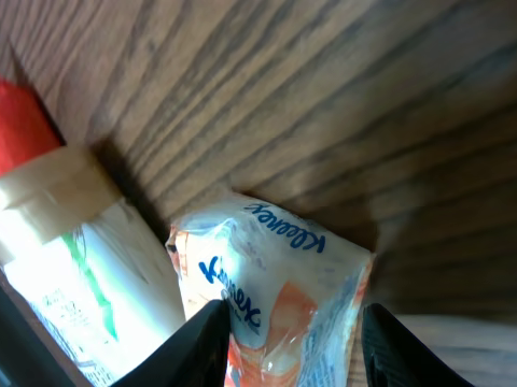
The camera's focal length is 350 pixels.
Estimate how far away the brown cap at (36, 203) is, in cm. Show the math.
True size ≈ 2.7 cm
Endpoints: (17, 167), (54, 236)
Apparent size = √((54 - 17)² + (236 - 167)²) = 78 px
Depth = focal length · true size / apparent size = 350 · 2.7 / 78 = 12.1 cm
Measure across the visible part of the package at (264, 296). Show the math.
True size ≈ 5.4 cm
Endpoints: (179, 278), (356, 316)
Apparent size = √((356 - 179)² + (316 - 278)²) = 181 px
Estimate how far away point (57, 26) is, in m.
0.127
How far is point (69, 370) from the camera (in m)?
0.431
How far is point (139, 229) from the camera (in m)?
0.140
